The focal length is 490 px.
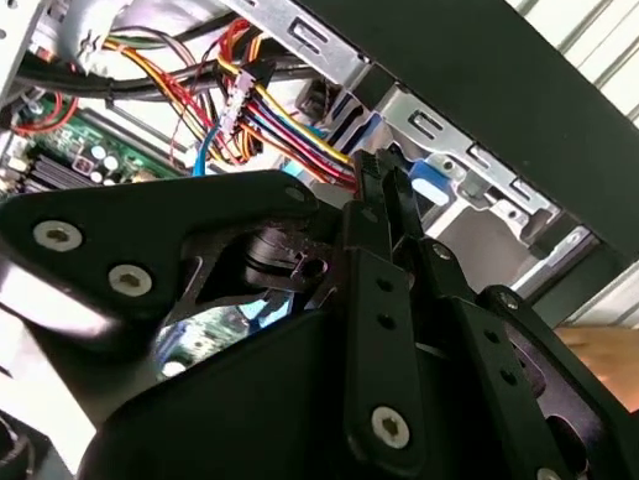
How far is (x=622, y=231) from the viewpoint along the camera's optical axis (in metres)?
0.18

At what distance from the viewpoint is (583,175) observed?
0.16 meters

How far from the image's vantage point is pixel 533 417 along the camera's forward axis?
0.08m

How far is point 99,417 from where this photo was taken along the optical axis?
67mm

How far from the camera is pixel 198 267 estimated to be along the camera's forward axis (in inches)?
3.75

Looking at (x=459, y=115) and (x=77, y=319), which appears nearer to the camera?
(x=77, y=319)

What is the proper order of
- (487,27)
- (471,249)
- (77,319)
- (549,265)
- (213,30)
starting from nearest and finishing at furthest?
(77,319)
(487,27)
(549,265)
(471,249)
(213,30)

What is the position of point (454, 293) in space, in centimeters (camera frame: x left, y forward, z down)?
(-3.1, 11.1, 1.2)

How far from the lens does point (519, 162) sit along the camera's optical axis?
16.1 centimetres

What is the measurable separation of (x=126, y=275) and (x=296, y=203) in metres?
0.05

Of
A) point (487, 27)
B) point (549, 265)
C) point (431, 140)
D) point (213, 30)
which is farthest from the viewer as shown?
point (213, 30)

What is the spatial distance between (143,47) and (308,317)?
247 mm

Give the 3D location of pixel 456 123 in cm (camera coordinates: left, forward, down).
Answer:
(-4.4, 15.3, -3.7)

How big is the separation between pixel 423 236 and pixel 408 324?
56 mm

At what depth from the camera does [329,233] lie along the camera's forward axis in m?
0.12

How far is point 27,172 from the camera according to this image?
31.1cm

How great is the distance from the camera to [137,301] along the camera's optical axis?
70 millimetres

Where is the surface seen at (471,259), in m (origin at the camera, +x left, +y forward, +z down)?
(-0.082, 0.261, 0.010)

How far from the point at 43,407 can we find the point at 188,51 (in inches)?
9.45

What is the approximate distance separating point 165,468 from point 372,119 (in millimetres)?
184

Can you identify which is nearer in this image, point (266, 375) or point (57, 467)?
point (266, 375)

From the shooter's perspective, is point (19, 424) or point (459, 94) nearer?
point (459, 94)

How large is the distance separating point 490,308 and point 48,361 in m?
0.09
